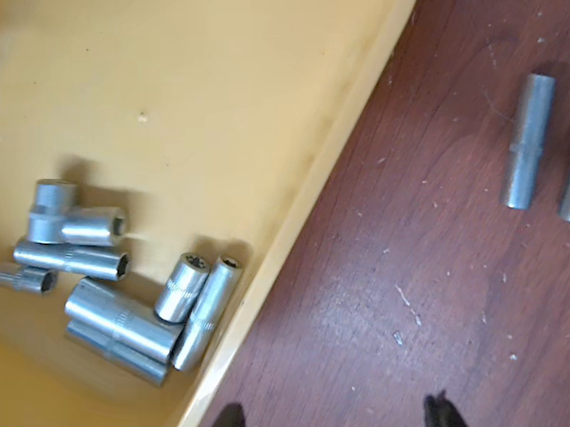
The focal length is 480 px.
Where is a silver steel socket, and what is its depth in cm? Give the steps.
Position in the image: (219, 284)
Edge pixels: (181, 370), (231, 258)
Span in pixels = sqrt((231 - 181)^2 + (370 - 258)^2) = 123 px
Physical span ≈ 5.2 cm
Depth = focal length * physical span / span in pixels = 480 * 5.2 / 123 = 20.3 cm
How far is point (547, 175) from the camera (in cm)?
18.1
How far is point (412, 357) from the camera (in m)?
0.202
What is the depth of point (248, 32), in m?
0.206
